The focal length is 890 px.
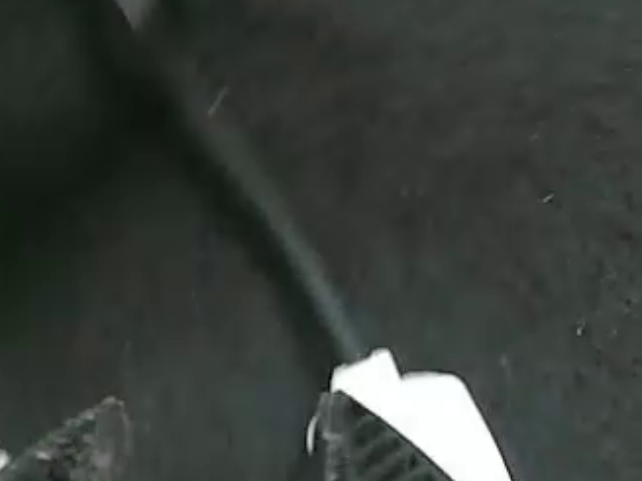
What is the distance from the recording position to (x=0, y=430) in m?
0.149

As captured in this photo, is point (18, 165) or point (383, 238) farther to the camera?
point (383, 238)

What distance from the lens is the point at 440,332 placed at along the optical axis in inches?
7.16

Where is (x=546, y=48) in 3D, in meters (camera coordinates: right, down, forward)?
(0.047, -0.040, 0.199)

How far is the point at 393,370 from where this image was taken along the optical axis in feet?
0.580

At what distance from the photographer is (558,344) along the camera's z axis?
0.191 metres

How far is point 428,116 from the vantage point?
0.615 ft

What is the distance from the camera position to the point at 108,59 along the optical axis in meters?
0.165

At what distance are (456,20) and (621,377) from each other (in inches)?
3.23

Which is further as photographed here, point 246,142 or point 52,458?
point 246,142

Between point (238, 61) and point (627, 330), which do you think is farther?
point (627, 330)

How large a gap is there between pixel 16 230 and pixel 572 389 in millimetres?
117

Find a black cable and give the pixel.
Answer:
[244,195]

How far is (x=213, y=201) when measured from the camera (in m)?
0.169

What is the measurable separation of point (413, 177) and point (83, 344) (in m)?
0.074

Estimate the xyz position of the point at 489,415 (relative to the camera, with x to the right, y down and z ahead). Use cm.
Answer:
(3.4, 3.5, 18.3)

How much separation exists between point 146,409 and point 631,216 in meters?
0.112

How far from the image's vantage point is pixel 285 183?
17.5cm
